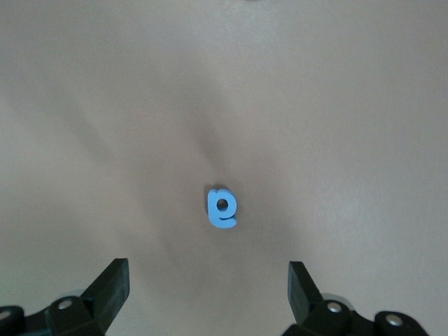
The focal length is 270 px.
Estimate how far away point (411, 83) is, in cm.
20.0
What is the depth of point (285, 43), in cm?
19.4
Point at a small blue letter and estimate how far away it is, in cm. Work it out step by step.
Location: (221, 216)
Opposite edges: (208, 208), (236, 208)
Span in the image = 236 - 208 = 28 px
Actual span: about 2.3 cm
Distance = focal length * actual span / span in the image = 270 * 2.3 / 28 = 22.2 cm
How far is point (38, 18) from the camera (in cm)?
19.3
